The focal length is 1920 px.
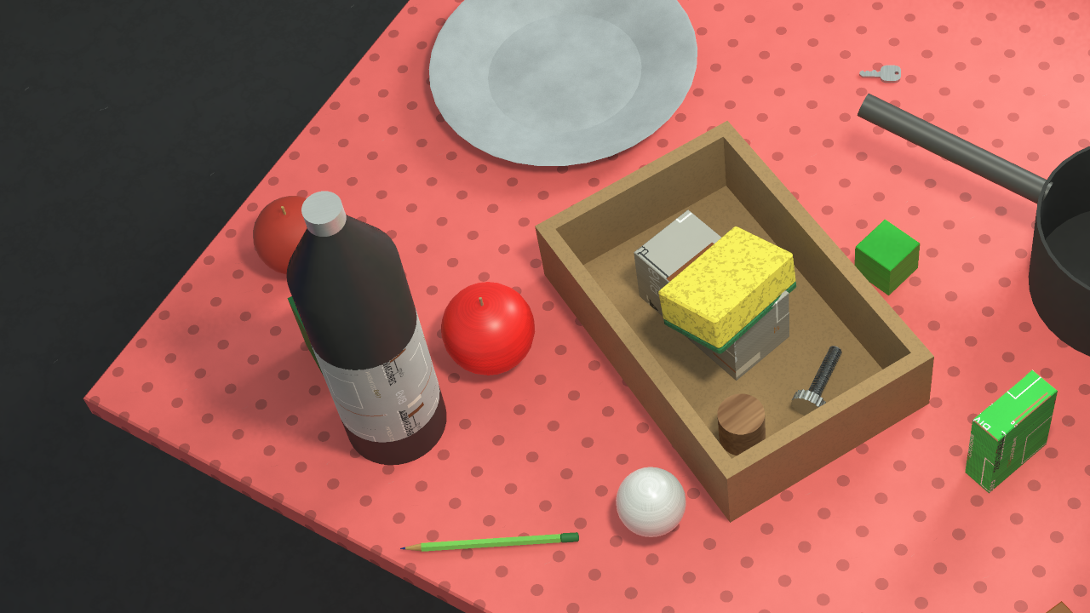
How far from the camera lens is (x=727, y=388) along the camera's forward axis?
1636 mm

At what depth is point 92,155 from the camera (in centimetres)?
286.2

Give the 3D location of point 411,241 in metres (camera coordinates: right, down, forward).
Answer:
(-0.123, -0.060, 1.763)

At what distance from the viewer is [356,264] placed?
1.427 metres

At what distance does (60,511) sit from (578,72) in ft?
3.532

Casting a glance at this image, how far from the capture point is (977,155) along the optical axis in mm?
1615

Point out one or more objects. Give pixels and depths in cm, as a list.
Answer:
- pencil [495, 542]: 157.5 cm
- bolt [818, 384]: 160.5 cm

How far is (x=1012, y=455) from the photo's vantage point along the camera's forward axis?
1.532 m

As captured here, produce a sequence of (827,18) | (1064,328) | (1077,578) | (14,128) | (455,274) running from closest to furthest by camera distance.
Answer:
(1077,578), (1064,328), (455,274), (827,18), (14,128)

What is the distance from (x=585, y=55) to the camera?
6.097 ft

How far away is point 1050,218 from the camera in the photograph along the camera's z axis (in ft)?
5.453

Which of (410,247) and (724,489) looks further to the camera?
(410,247)

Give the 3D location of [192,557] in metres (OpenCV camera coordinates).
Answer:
(-0.454, 0.323, 2.468)

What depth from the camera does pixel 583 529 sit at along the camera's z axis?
5.185 ft

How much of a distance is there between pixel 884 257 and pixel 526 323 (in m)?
0.313

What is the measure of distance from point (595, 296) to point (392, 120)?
0.343 m

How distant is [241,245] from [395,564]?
0.370 metres
